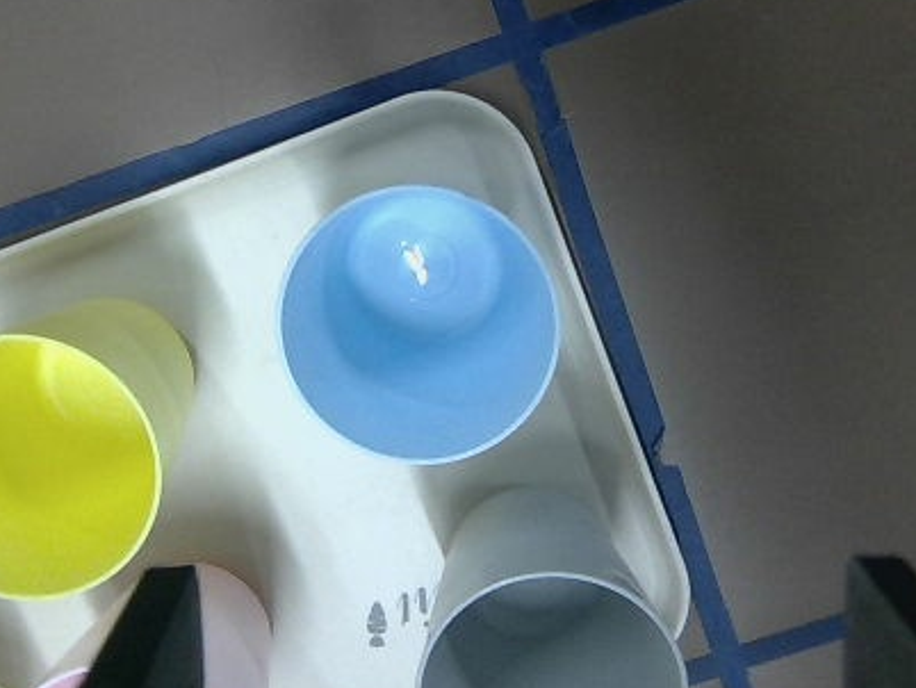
How far do I need to slide sideways to line up with the IKEA cup seen at (418, 322)? In m, please. -> It comes to 0.018m to the left.
In gripper coordinates, how is the grey cup seen at (548, 659) offset from the fingertips? In m, please. -> The fingertips need to go 0.025m to the right, 0.111m down and 0.176m forward.
How should I move, left or right, to get my gripper in line with the yellow cup seen at (19, 447)? -> Left, as far as I can tell.
Camera distance of the IKEA cup seen at (418, 322)? In m, please. -> Maybe 0.353m.
how far ahead of the gripper tips is the yellow cup seen at (19, 447) along its axis
In m, please. -> 0.163m ahead.
